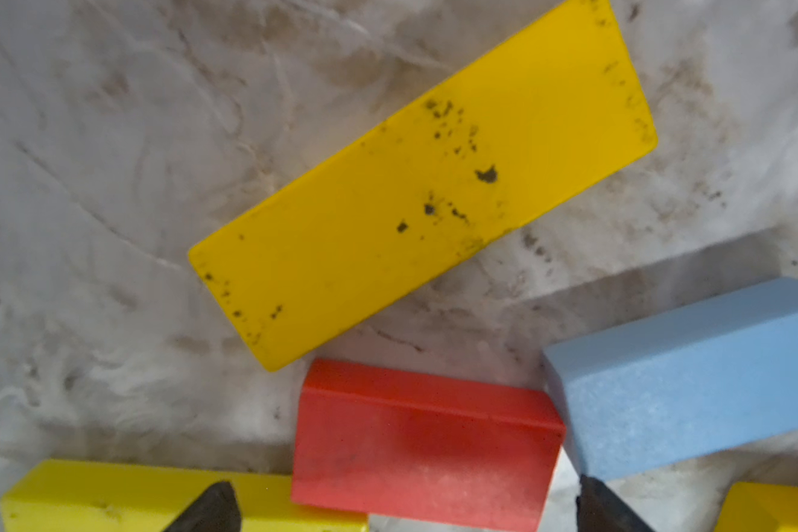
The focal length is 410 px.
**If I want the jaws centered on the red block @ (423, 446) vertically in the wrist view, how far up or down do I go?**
1.1 cm up.

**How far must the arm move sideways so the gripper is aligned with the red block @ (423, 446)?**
0.4 cm to the right.

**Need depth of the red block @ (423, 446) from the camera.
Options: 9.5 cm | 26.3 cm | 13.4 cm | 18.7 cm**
9.5 cm

